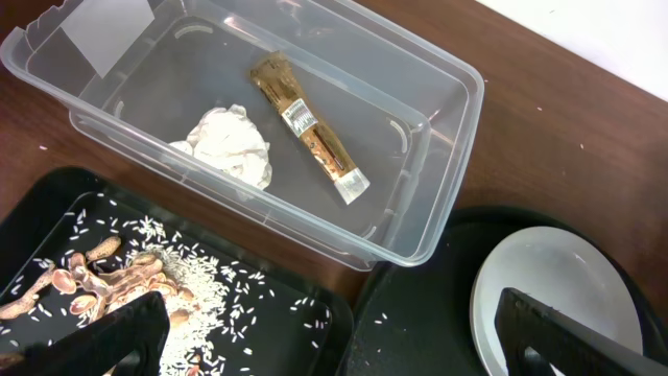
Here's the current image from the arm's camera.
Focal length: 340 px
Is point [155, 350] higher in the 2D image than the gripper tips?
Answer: No.
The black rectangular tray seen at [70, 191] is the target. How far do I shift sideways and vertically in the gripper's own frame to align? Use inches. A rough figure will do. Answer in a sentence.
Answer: Aligning the claw with the black rectangular tray seen at [70, 191] in the gripper's own frame takes 9 inches to the left and 2 inches down.
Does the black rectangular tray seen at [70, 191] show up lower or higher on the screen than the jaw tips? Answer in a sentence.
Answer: In the frame, the black rectangular tray seen at [70, 191] appears higher than the jaw tips.
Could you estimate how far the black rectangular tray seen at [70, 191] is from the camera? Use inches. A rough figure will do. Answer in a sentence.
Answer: In this image, the depth of the black rectangular tray seen at [70, 191] is roughly 11 inches.
